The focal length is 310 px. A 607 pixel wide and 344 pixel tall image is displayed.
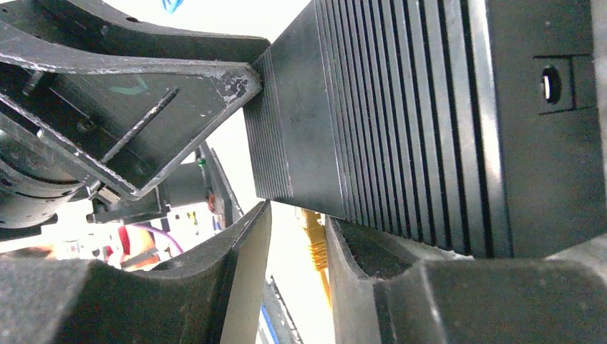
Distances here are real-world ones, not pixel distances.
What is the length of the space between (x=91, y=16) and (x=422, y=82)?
0.180 m

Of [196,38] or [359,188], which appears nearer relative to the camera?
[359,188]

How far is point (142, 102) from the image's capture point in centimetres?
13.4

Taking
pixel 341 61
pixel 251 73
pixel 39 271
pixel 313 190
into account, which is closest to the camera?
pixel 39 271

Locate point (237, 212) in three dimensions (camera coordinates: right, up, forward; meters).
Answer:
(-0.084, -0.049, 0.361)

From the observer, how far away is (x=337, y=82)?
79mm

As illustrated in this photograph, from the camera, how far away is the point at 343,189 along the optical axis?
0.088m

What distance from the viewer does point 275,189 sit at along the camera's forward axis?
0.459 feet

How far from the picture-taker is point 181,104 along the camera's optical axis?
0.440ft

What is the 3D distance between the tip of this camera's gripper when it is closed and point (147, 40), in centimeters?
11.8

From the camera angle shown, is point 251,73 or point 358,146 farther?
point 251,73

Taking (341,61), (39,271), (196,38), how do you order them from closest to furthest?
(39,271) < (341,61) < (196,38)

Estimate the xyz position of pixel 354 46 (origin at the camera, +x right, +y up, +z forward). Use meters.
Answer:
(0.010, 0.027, 0.067)

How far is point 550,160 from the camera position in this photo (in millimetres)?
47

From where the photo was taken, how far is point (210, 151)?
44.0 centimetres

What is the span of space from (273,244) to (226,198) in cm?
15.2

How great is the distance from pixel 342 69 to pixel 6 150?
0.182 meters

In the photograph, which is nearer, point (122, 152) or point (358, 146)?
point (358, 146)

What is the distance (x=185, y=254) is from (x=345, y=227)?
5.1 cm

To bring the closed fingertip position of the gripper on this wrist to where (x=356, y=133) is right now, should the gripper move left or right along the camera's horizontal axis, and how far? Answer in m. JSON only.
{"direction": "right", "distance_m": 0.017}

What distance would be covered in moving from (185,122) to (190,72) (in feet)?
0.077

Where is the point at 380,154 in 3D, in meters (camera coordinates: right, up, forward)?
(0.015, 0.003, 0.067)

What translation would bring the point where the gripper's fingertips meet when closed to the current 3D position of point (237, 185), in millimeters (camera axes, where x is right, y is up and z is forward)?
(-73, 2, 193)

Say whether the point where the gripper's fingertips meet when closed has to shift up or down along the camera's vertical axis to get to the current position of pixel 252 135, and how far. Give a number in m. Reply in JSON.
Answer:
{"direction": "up", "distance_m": 0.036}

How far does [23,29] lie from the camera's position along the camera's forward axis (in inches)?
5.69

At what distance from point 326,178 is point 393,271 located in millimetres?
36

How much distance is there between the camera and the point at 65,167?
14.7 centimetres
